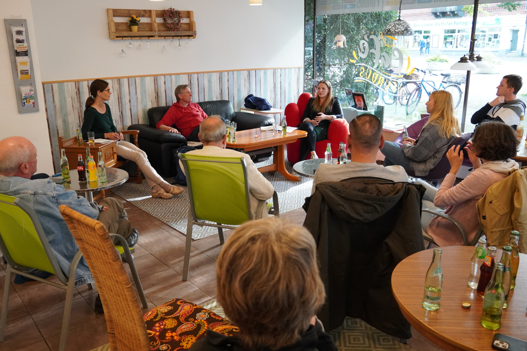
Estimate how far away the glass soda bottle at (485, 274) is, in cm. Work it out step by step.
Endpoints: (491, 246), (480, 296)
Physical size ≈ 19.7 cm
Size in the image = √((491 − 480)² + (296 − 246)²) = 51 px
Focal length ≈ 440 px
Distance from the camera = focal length × physical size / size in the image = 440 × 19.7 / 51 = 170.0 cm
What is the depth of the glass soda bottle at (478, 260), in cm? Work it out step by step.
Endpoints: (483, 239), (470, 287)
Physical size ≈ 20.2 cm
Size in the image = √((483 − 470)² + (287 − 239)²) = 50 px
Distance from the camera = focal length × physical size / size in the image = 440 × 20.2 / 50 = 177.8 cm
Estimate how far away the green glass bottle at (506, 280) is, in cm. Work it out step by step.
Endpoints: (506, 245), (505, 308)
Physical size ≈ 23.3 cm
Size in the image = √((506 − 505)² + (308 − 245)²) = 63 px
Distance from the camera = focal length × physical size / size in the image = 440 × 23.3 / 63 = 162.7 cm
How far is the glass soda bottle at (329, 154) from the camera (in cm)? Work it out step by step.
Endpoints: (328, 142), (328, 163)
Physical size ≈ 18.7 cm
Size in the image = 163 − 142 = 21 px
Distance from the camera = focal length × physical size / size in the image = 440 × 18.7 / 21 = 391.8 cm
